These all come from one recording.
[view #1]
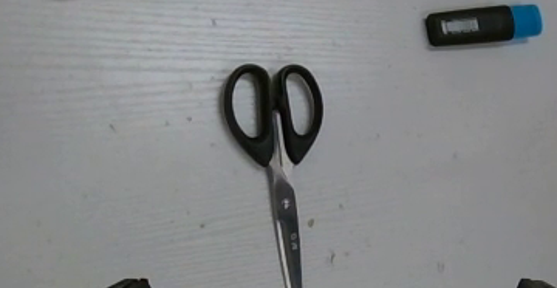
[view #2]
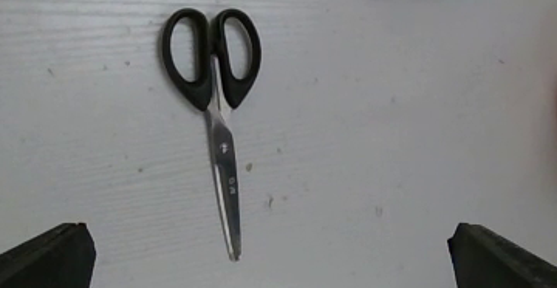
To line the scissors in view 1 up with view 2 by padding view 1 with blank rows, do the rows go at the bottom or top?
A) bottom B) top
A
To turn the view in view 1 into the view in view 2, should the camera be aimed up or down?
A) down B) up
A
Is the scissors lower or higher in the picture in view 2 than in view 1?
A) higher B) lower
A
